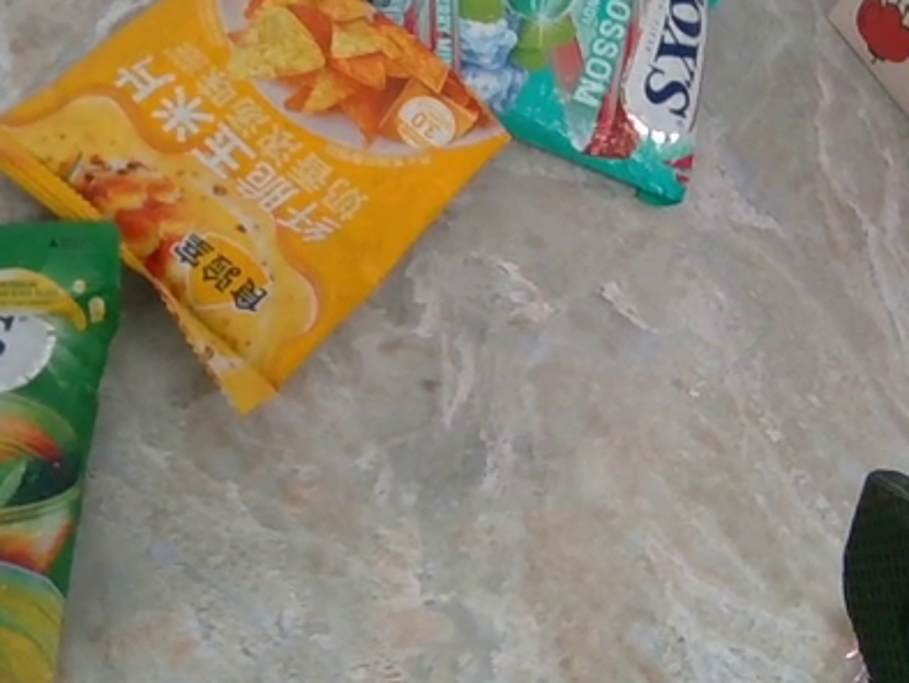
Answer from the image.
- Shove the yellow-orange packet at 271,139 toward the teal packet at 568,14: does it go left or right in this picture?
- Right.
- If a scanner moves across this frame left to right, which of the yellow-orange packet at 271,139 or the teal packet at 568,14 gets scanned earlier?
- The yellow-orange packet.
- If the photo were rotated 90 degrees clockwise, which would be further right: the yellow-orange packet at 271,139 or the teal packet at 568,14?
- The teal packet.
